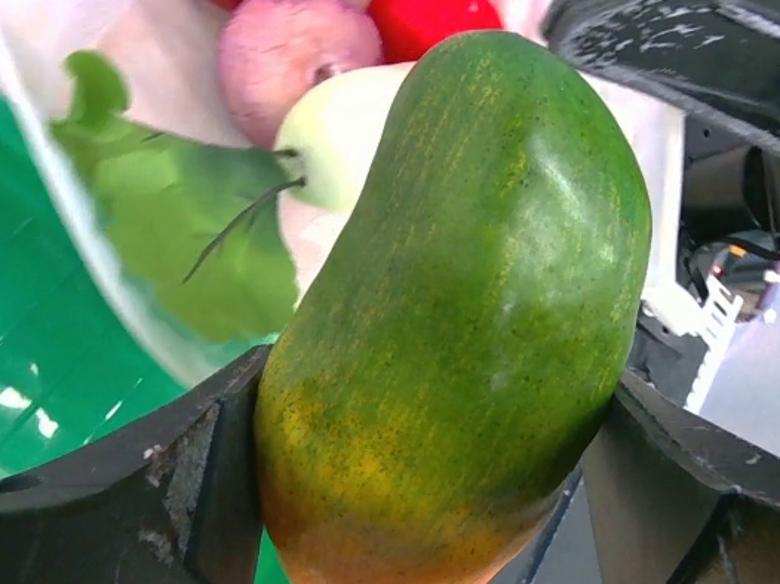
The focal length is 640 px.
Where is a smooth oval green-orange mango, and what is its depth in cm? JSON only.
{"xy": [454, 300], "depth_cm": 9.6}
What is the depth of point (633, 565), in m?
0.102
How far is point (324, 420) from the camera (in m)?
0.102
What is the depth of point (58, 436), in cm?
26.2
